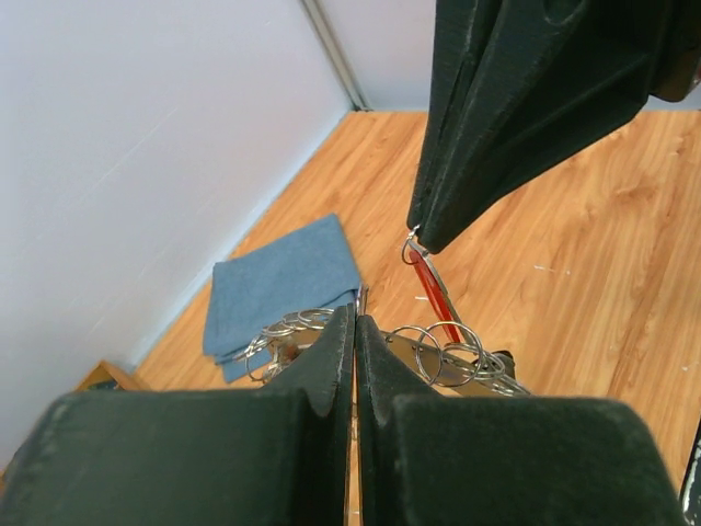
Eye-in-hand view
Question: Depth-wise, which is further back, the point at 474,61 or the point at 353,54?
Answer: The farther one is the point at 353,54.

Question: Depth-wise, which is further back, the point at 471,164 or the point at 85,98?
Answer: The farther one is the point at 85,98.

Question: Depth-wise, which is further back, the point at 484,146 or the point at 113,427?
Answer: The farther one is the point at 484,146.

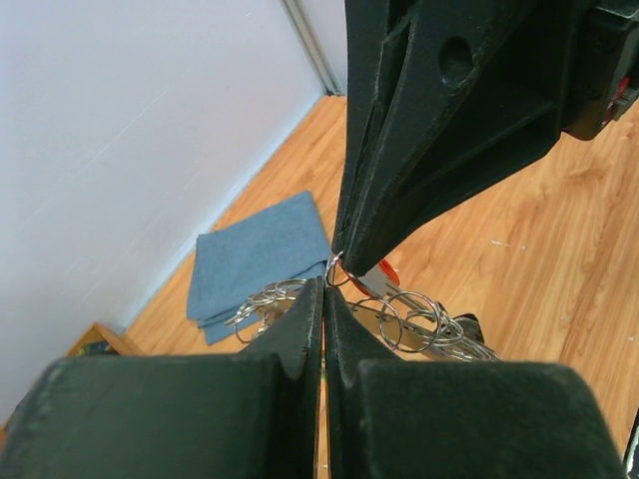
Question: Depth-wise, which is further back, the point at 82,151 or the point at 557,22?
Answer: The farther one is the point at 82,151.

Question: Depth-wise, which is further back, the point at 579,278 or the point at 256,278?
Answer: The farther one is the point at 256,278.

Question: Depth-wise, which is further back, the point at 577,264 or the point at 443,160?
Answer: The farther one is the point at 577,264.

